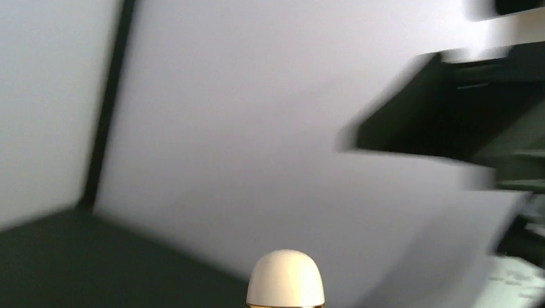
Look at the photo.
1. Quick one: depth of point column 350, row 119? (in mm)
633
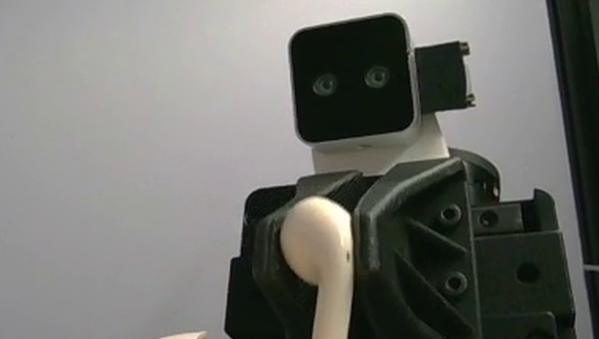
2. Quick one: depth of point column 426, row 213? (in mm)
184
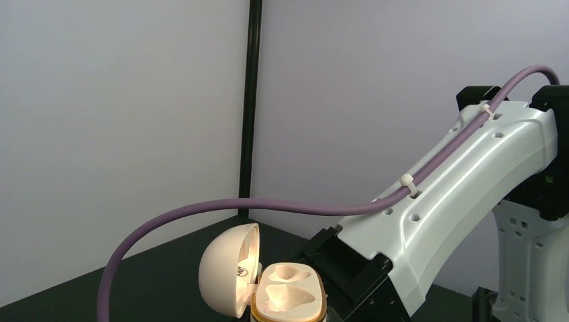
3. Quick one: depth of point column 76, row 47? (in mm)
549
